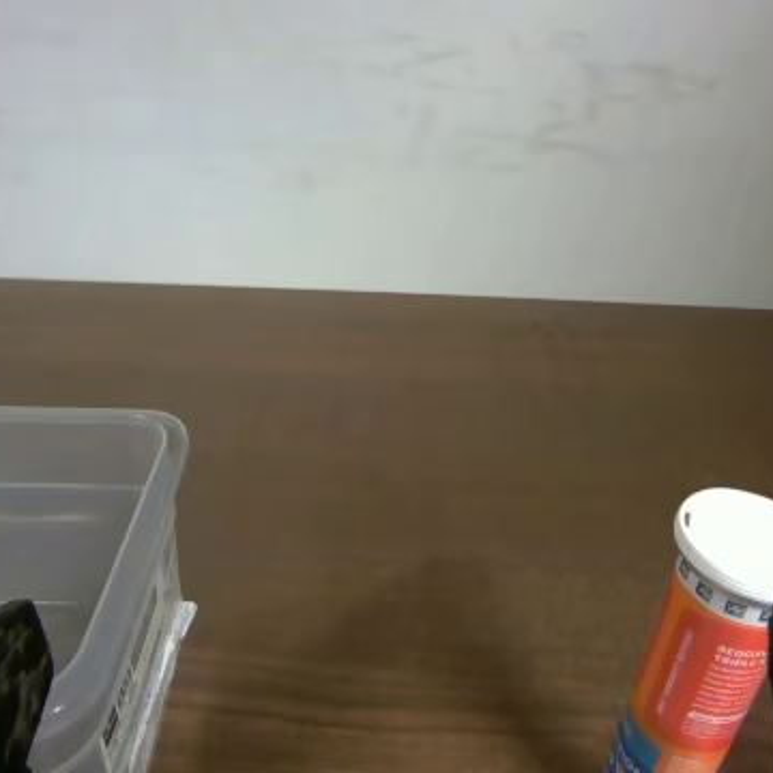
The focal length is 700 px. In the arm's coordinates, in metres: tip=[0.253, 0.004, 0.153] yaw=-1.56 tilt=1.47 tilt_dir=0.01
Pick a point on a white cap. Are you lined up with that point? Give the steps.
White cap: at (756, 542)
Going straight down, the gripper lands: below the image
Gap right in the image: about 0.087 m
Gap up in the image: about 0.055 m
Image right, in the arm's axes = (cos(yaw), sin(yaw)) = (cos(-1.56), sin(-1.56)) = (0.011, -1.000)
Image up, in the arm's axes = (-sin(yaw), cos(yaw)) = (1.000, 0.011)
Move = gap right * image right + gap up * image up = 0.087 * (0.011, -1.000) + 0.055 * (1.000, 0.011) = (0.056, -0.086) m
Goal = tip + move = (0.253, 0.004) + (0.056, -0.086) = (0.309, -0.082) m
Length of the move = sqrt(0.056^2 + (-0.086)^2) = 0.103 m
Lined up (within 0.02 m)? 0.103 >= 0.02, so no
